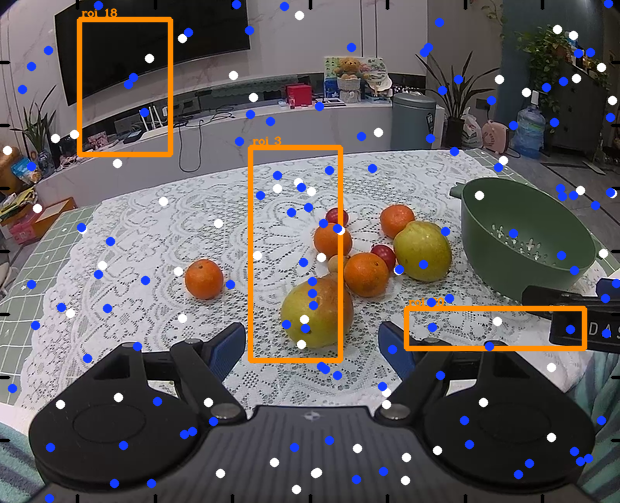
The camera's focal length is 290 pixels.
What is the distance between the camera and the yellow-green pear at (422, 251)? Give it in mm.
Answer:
The camera is 285 millimetres from the yellow-green pear at (422, 251).
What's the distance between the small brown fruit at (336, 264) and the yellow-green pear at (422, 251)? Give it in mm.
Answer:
That's roughly 94 millimetres.
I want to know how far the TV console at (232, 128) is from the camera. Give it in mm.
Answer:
Roughly 1437 millimetres.
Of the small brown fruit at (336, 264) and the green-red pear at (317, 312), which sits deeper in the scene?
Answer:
My answer is the small brown fruit.
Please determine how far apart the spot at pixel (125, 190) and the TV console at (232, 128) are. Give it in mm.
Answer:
About 778 millimetres apart.
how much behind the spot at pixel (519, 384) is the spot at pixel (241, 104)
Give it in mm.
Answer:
Close to 1570 millimetres.
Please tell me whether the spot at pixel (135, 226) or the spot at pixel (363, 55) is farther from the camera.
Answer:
My answer is the spot at pixel (363, 55).
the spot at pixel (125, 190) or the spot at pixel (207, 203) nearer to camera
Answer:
I'd say the spot at pixel (207, 203).
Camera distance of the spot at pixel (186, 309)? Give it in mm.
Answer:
It's 302 millimetres away.
